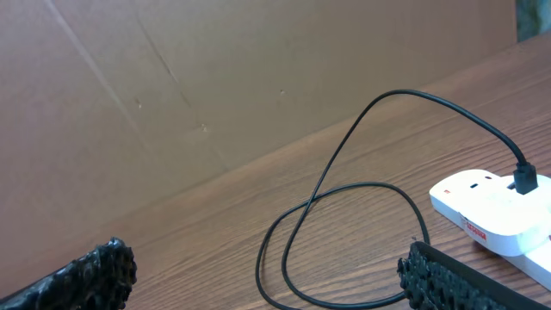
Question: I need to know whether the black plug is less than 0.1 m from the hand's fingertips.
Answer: no

